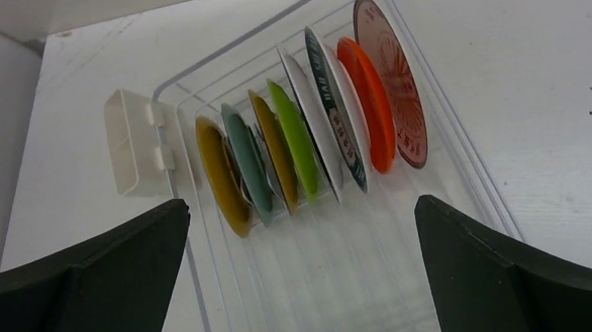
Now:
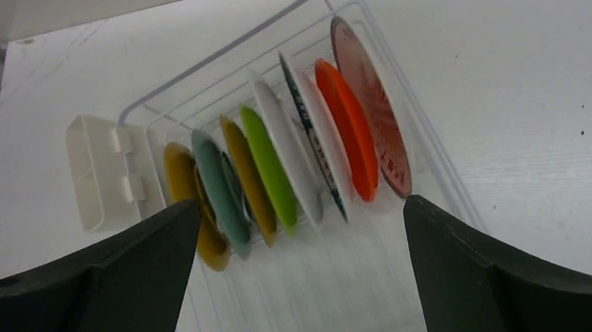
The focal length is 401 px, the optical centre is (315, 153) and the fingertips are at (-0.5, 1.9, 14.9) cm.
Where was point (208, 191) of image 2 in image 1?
[237, 160]
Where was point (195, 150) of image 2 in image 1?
[225, 122]
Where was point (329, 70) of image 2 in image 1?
[353, 47]
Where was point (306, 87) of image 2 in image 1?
[332, 56]
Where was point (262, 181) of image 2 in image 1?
[287, 149]
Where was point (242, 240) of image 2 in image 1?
[266, 208]
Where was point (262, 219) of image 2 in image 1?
[286, 188]
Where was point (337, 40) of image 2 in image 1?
[360, 23]
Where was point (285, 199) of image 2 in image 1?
[309, 170]
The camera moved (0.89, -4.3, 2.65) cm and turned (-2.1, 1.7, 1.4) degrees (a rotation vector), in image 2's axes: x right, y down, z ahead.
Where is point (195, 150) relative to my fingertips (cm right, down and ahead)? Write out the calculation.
Match in image 1: (225, 122)
Lens distortion: small
With the camera's turn undone = (225, 122) rotated by (2.1, -1.7, -1.4) degrees = (211, 109)
Parallax in y = 109 − 150 = -41 px
Pixels from centre = 109 − 153 = -44 px
Depth = (focal length × move down − pixels from centre × move ahead) / parallax = (401 × (-4.3) − (-44) × 2.65) / (-41) = (-1724.3 − (-116.6)) / (-41) = -1607.7 / (-41) = 39.2 cm
Right of the camera = (x − centre x) × depth / focal length = (195 − 315) × 39.2 / 401 = -11.7 cm
Down from the camera = (y − centre y) × depth / focal length = (150 − 153) × 39.2 / 401 = -0.3 cm
From the fingertips = (right, down, depth) − fingertips = (-11.7, -0.3, 39.2) − (-0.5, 1.9, 14.9) = (-11.2, -2.2, 24.3) cm
Between the fingers? no
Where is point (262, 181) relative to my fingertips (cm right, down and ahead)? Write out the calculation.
Match in image 1: (287, 149)
Lens distortion: small
With the camera's turn undone = (287, 149) rotated by (2.1, -1.7, -1.4) degrees = (275, 135)
Parallax in y = 135 − 181 = -46 px
Pixels from centre = 135 − 153 = -18 px
Depth = (focal length × move down − pixels from centre × move ahead) / parallax = (401 × (-4.3) − (-18) × 2.65) / (-46) = (-1724.3 − (-47.7)) / (-46) = -1676.6 / (-46) = 36.4 cm
Right of the camera = (x − centre x) × depth / focal length = (262 − 315) × 36.4 / 401 = -4.8 cm
Down from the camera = (y − centre y) × depth / focal length = (181 − 153) × 36.4 / 401 = 2.5 cm
From the fingertips = (right, down, depth) − fingertips = (-4.8, 2.5, 36.4) − (-0.5, 1.9, 14.9) = (-4.3, 0.6, 21.5) cm
Between the fingers? no
